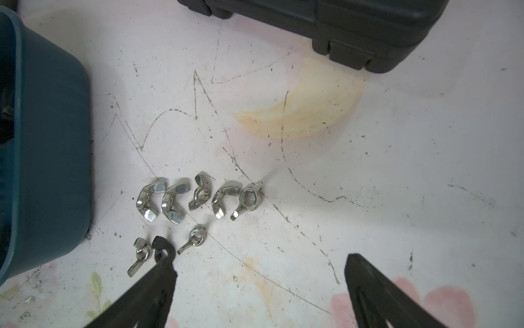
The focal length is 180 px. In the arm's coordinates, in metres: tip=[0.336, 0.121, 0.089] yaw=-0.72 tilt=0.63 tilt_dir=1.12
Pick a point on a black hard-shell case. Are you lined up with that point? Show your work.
Black hard-shell case: pixel (339, 25)
Spot straight below the gripper: (275, 232)
Error right in the image ~ 0.050 m
Error up in the image ~ 0.139 m
Image right, in the arm's axes = (cos(yaw), sin(yaw)) = (cos(-0.72), sin(-0.72)) = (0.752, -0.659)
Image up, in the arm's axes = (-sin(yaw), cos(yaw)) = (0.659, 0.752)
Move = error right * image right + error up * image up = 0.050 * (0.752, -0.659) + 0.139 * (0.659, 0.752) = (0.129, 0.072) m
New position = tip + move = (0.336, 0.121) + (0.129, 0.072) = (0.465, 0.193) m
Length of the move = sqrt(0.129**2 + 0.072**2) = 0.148 m
Lined up (within 0.02 m)? 0.148 >= 0.02, so no
